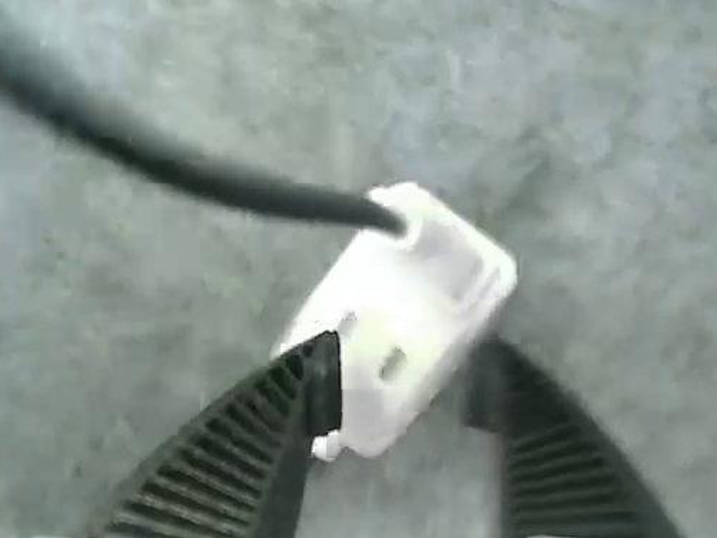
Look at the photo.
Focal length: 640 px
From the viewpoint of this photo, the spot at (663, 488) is 0.141 meters away.
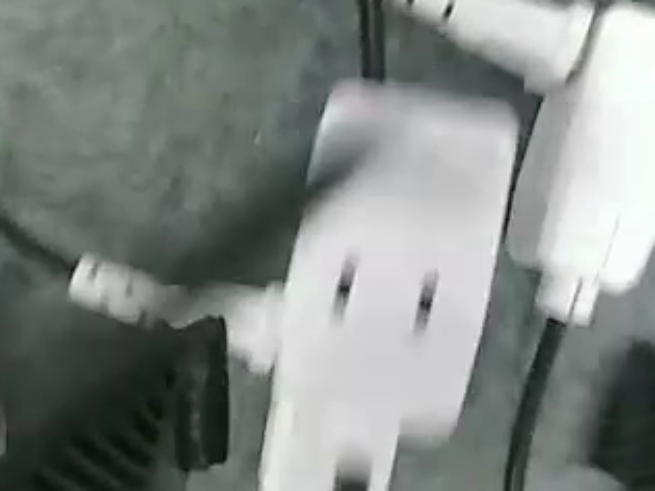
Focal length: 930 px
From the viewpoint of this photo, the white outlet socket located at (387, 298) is 0.147 meters away.
